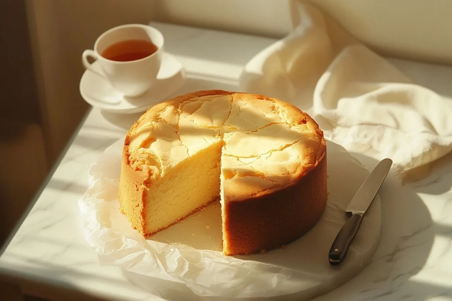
please estimate depth for the cracked cake top
1. 0.48 meters
2. 1.00 meters
3. 2.09 meters
2
please estimate depth for the white teacup
1. 1.09 meters
2. 1.94 meters
1
please estimate depth for the knife
1. 1.70 meters
2. 3.00 meters
3. 0.96 meters
3
